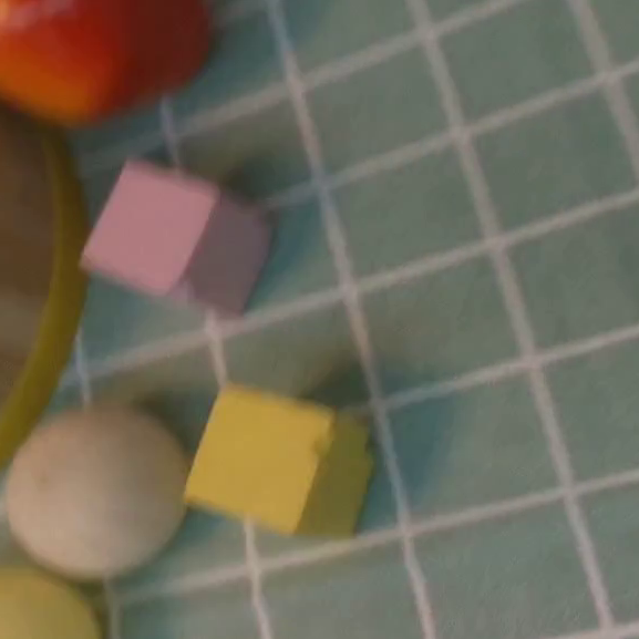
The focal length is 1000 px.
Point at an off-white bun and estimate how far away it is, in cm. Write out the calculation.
Location: (96, 507)
Edge pixels: (96, 408), (96, 578)
Span in the image = 578 - 408 = 170 px
Actual span ≈ 4.8 cm
Distance = focal length * actual span / span in the image = 1000 * 4.8 / 170 = 28.2 cm
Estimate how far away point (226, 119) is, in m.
0.339
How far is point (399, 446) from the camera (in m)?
0.287
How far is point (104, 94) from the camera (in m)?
0.307
